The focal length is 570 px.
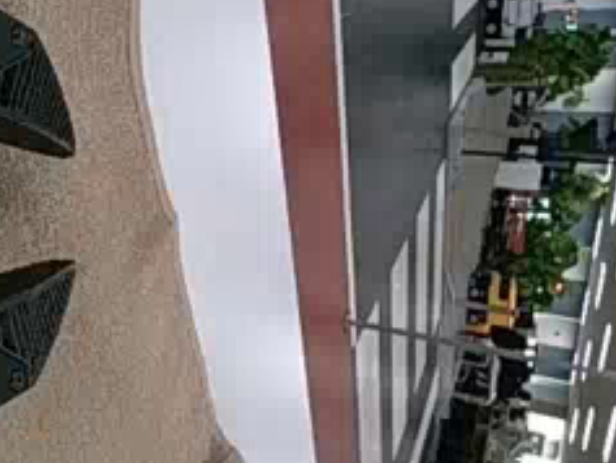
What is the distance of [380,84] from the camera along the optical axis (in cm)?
380.1

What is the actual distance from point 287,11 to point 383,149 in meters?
1.789

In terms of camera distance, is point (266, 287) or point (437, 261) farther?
point (437, 261)

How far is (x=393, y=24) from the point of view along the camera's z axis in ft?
12.936

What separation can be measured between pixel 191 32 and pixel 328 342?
3271 mm

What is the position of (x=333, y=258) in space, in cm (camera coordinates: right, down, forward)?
(14.9, 16.1, 341.9)

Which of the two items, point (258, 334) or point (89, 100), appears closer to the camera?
point (89, 100)

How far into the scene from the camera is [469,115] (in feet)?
24.411

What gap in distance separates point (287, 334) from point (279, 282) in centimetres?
6.1

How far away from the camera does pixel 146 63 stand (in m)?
0.303

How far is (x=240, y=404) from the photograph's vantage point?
1.538ft

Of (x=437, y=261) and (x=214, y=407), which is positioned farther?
(x=437, y=261)

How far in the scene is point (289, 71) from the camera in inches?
100.95

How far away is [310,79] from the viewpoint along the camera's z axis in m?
2.776

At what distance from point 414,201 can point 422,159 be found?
428 millimetres

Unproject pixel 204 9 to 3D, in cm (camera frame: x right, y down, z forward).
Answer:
(-6.5, -13.9, 34.3)

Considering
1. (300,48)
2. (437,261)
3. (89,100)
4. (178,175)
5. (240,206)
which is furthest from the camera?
(437,261)

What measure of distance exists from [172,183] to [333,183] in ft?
9.641

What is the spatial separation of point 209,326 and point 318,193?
2.675m

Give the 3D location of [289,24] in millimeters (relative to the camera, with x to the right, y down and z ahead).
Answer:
(-84, -932, 2499)

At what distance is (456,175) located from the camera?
709.9cm

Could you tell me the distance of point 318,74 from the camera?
9.381ft

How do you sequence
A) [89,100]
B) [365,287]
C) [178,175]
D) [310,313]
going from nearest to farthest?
1. [89,100]
2. [178,175]
3. [310,313]
4. [365,287]
